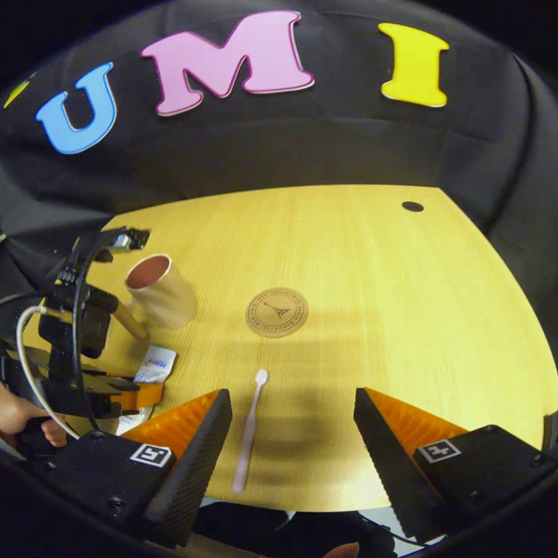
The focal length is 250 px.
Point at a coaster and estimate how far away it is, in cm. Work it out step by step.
Location: (277, 307)
Edge pixels: (247, 318), (307, 306)
Span in the image = √((307 - 247)² + (318 - 306)²) = 61 px
Actual span ≈ 8.7 cm
Depth = focal length × actual span / span in the image = 250 × 8.7 / 61 = 35.7 cm
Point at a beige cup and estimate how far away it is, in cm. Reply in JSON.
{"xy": [160, 291], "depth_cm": 29.7}
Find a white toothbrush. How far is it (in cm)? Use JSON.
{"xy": [260, 374], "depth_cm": 27.7}
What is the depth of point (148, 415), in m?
0.247
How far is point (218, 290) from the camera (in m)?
0.404
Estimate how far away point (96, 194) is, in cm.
60.0
